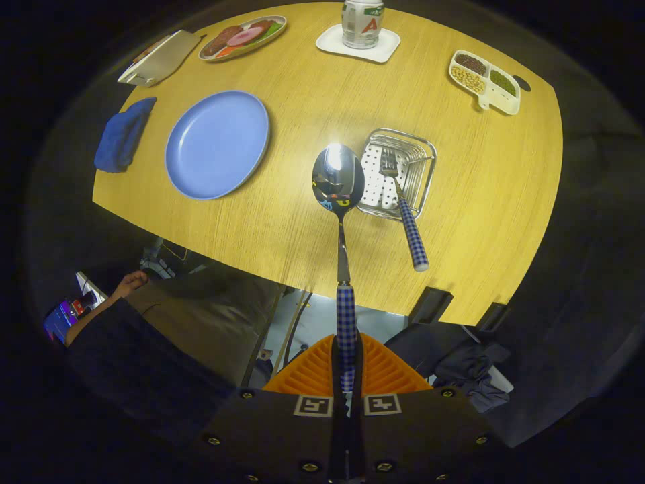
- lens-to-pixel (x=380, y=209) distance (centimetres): 31.2
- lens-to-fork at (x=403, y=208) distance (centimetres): 21.6
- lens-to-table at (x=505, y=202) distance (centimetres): 28.2
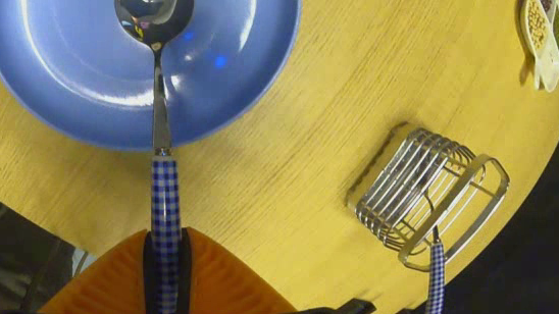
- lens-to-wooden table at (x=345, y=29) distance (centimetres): 23.6
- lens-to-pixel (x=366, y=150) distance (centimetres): 28.6
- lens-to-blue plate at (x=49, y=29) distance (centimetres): 16.2
